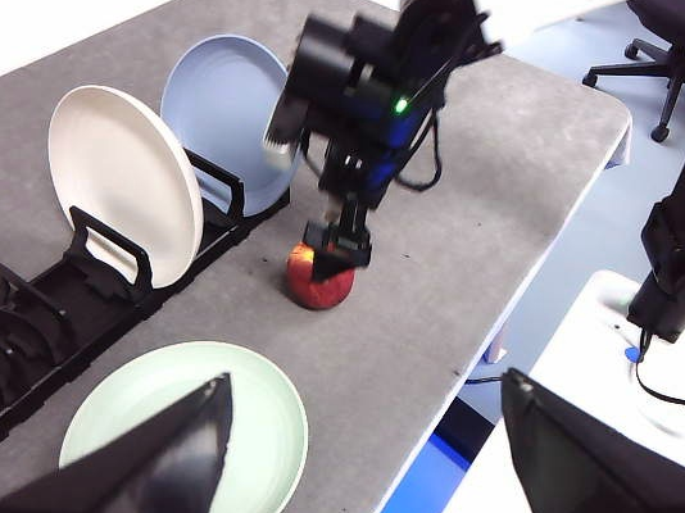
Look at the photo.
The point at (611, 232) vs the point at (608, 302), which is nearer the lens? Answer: The point at (608, 302), it seems.
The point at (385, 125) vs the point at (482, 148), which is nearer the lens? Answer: The point at (385, 125), it seems.
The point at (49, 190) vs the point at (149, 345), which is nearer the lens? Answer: The point at (149, 345), it seems.
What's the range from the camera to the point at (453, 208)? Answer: Somewhere near 0.739 m.
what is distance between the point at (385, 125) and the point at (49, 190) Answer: The distance is about 0.503 m.
